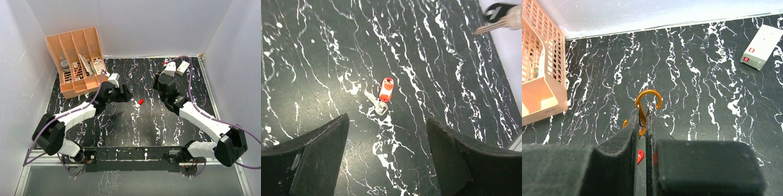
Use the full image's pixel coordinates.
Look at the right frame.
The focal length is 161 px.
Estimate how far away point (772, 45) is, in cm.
38.9
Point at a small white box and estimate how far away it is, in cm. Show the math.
Position in the image: (763, 47)
Opposite edges: (749, 65), (773, 27)
Size in pixels = √((773 - 749)² + (65 - 27)²) = 45 px
True size ≈ 11.8 cm
Depth = focal length × true size / size in pixels = 161 × 11.8 / 45 = 42.2 cm
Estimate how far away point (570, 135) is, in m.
0.414
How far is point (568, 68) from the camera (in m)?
0.516
